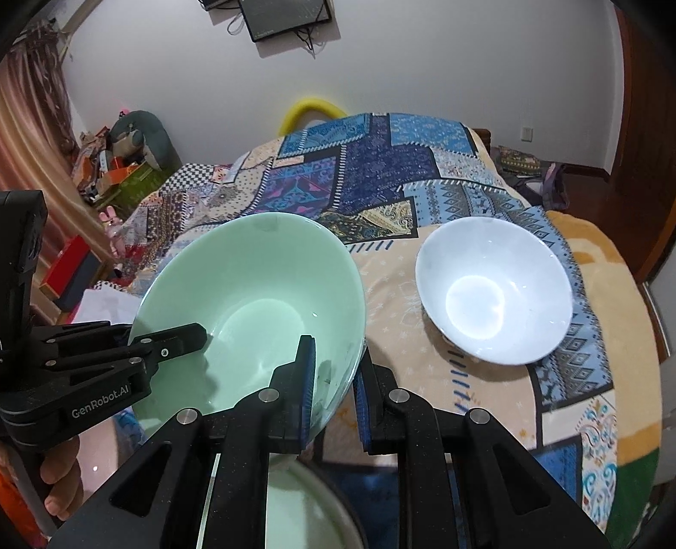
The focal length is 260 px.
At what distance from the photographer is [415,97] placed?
1120 millimetres

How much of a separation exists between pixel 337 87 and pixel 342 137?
2.617ft

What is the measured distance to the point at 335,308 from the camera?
136mm

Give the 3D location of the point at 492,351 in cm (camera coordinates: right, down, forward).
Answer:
(13.0, 6.3, 18.9)

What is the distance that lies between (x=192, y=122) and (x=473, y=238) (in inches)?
65.39

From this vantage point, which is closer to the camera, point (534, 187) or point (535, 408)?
point (535, 408)

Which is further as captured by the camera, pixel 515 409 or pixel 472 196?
pixel 472 196

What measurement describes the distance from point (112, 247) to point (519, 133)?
2173mm

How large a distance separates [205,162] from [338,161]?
4.260 ft

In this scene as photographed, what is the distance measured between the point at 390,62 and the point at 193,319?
140.7cm

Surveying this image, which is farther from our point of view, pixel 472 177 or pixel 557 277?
pixel 472 177

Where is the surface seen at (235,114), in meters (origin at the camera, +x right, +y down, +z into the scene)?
(-0.566, -0.909, 1.217)

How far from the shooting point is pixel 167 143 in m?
1.22

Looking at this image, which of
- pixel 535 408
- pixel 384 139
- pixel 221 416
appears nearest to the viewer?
pixel 221 416

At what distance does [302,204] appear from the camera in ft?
1.72

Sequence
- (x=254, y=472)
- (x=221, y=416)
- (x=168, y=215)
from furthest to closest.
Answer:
(x=168, y=215)
(x=221, y=416)
(x=254, y=472)

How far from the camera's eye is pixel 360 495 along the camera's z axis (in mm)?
134

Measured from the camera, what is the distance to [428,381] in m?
0.18

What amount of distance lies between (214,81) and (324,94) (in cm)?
61.8

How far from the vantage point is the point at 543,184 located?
0.93m

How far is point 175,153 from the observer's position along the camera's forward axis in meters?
1.35

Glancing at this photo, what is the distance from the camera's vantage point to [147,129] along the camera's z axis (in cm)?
110.3

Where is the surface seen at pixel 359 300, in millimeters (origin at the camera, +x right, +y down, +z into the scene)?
(9, 10, 106)
